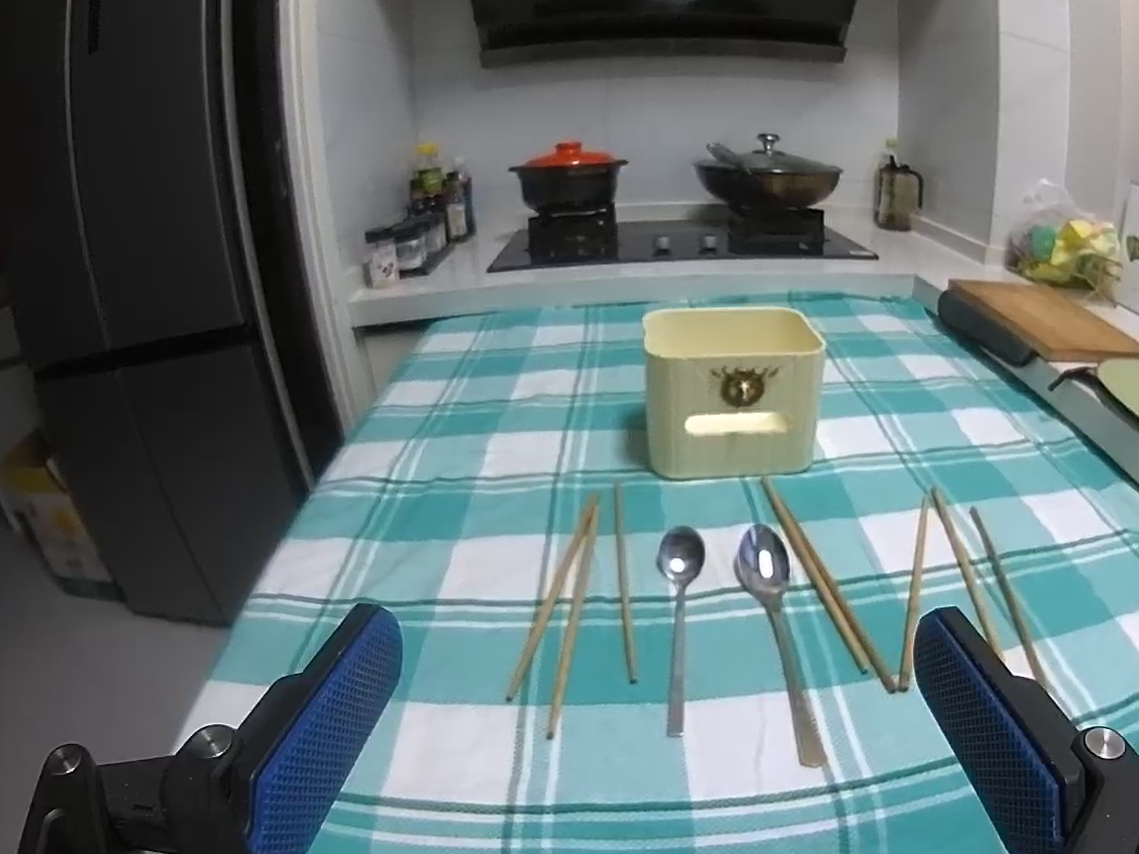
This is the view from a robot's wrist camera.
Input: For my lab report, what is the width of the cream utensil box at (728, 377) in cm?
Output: 15.5 centimetres.
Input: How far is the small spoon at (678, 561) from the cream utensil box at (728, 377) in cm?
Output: 16.5 centimetres.
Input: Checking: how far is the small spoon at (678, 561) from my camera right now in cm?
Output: 45.4 centimetres.
